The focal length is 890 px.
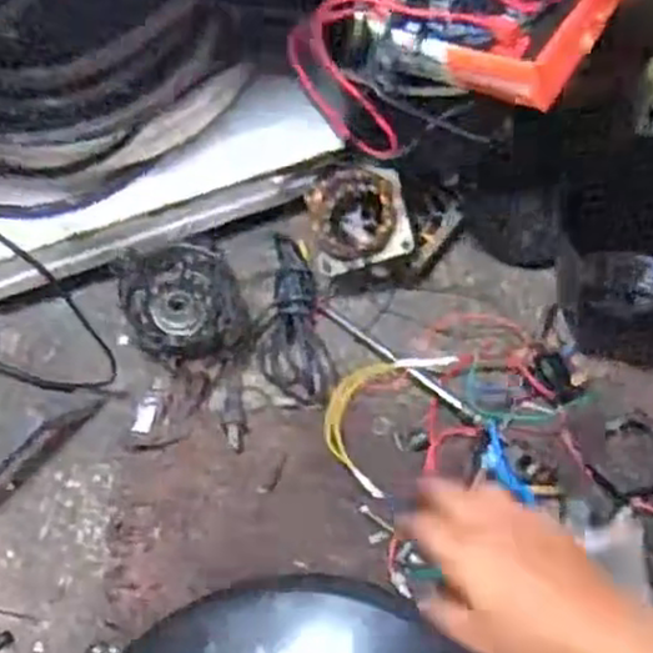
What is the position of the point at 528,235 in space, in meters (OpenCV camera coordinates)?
(0.162, -0.071, 0.708)

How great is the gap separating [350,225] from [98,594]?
0.342 meters

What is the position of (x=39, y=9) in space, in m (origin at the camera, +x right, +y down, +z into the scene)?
(-0.171, -0.188, 0.546)

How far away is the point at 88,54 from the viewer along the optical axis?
0.565 m

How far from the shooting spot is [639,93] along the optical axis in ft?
2.178

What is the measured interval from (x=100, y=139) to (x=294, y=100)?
15.2 centimetres

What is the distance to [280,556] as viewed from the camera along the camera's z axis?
63.2 cm

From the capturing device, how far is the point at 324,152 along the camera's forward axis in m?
0.692

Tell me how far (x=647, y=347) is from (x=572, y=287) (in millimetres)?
74

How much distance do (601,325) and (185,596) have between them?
0.376 m

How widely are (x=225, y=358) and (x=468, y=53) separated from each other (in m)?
0.300

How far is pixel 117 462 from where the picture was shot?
0.682m

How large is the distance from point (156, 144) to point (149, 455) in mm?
230

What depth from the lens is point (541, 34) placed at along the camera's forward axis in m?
0.531

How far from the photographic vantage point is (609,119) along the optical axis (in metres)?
0.676

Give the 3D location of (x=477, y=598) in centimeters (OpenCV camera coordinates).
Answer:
(7.7, 13.8, 43.9)

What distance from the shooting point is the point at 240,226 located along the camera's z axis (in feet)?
2.411

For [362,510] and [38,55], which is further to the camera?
[362,510]

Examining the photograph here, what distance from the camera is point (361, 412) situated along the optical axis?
683 millimetres
